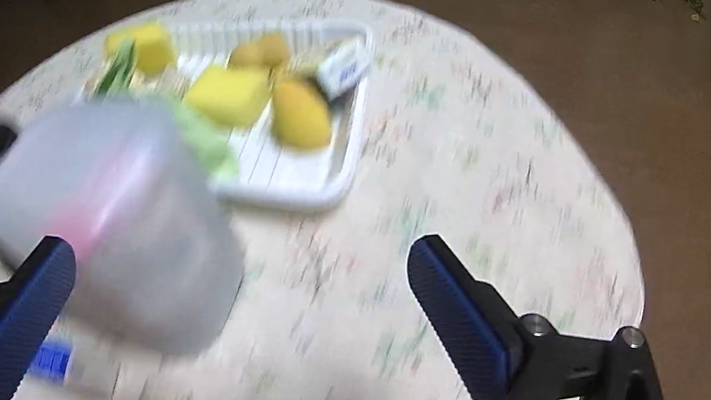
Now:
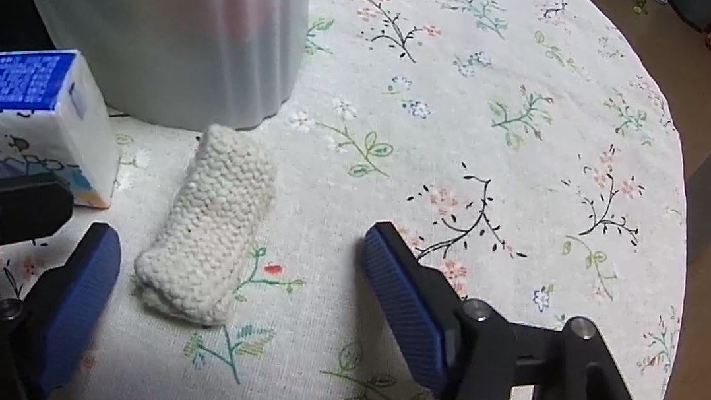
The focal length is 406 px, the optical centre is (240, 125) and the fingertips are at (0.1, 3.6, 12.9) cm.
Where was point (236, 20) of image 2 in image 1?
[151, 333]
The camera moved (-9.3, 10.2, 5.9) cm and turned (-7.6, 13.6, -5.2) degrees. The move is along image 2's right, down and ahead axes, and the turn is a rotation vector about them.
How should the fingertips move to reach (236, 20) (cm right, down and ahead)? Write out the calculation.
In image 1: (151, 333)
Lens distortion: too large to triangulate
Depth ≈ 11.5 cm
Right of the camera = (x − centre x) × depth ÷ focal length = (236 − 240) × 11.5 ÷ 406 = -0.1 cm
Down from the camera = (y − centre y) × depth ÷ focal length = (20 − 125) × 11.5 ÷ 406 = -3.0 cm
From the fingertips = (right, down, depth) − fingertips = (-0.1, -3.0, 11.5) − (0.1, 3.6, 12.9) = (-0.2, -6.6, -1.4) cm
Would closing now pinch that exact spot? no
